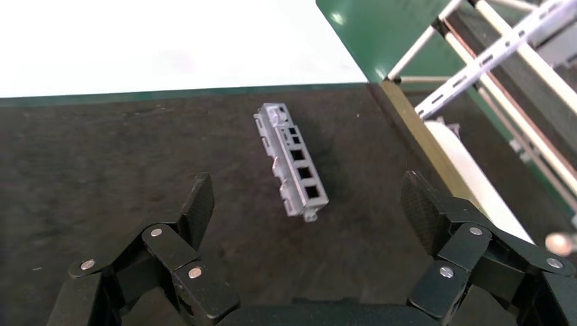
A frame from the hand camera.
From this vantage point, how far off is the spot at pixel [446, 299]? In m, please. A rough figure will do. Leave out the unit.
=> 0.07
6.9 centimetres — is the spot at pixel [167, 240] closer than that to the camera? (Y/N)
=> N
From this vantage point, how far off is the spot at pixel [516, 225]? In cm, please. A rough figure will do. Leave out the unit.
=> 49
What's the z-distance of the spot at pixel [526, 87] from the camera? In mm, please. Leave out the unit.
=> 815
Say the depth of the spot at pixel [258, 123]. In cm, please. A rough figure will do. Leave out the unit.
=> 33
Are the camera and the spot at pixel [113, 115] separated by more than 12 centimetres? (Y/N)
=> Y
